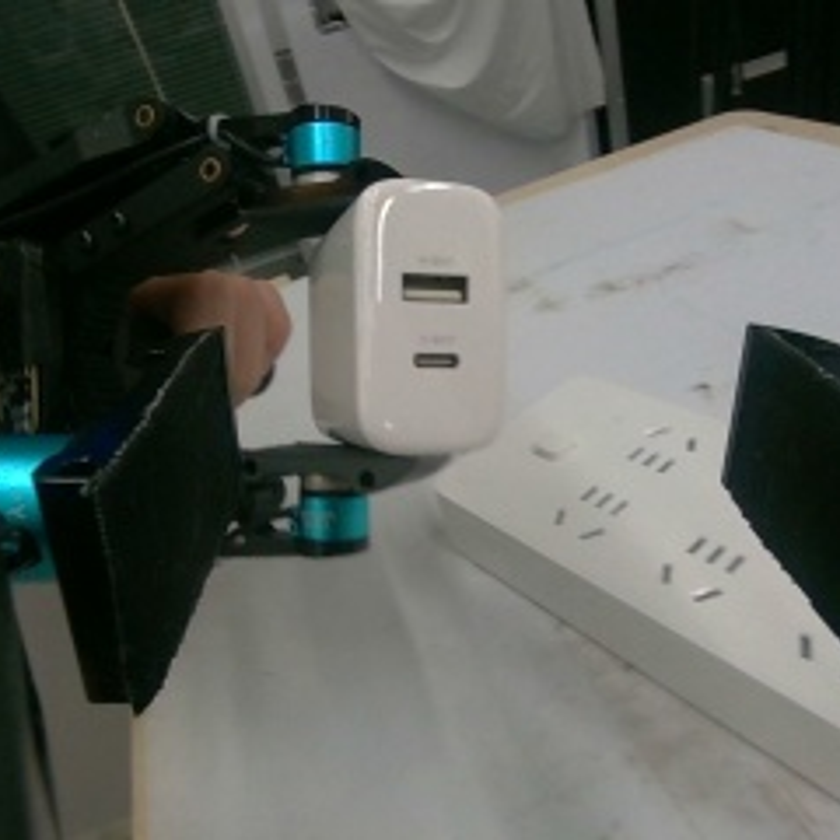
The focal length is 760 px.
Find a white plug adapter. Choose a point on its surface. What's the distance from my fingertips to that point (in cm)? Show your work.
Where the fingertips would meet: at (483, 462), depth ≈ 11.2 cm
White plug adapter: at (404, 271), depth ≈ 13.1 cm
Ahead = object depth - fingertip depth = 13.1 - 11.2 = 1.9 cm
Right of the fingertips ≈ -1.2 cm
Down from the fingertips ≈ -3.2 cm
Total distance = √(ahead² + right² + down²) = √(1.9² + (-1.2)² + (-3.2)²) = 3.9 cm
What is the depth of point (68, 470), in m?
0.072
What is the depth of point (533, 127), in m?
1.736
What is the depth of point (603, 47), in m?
1.684
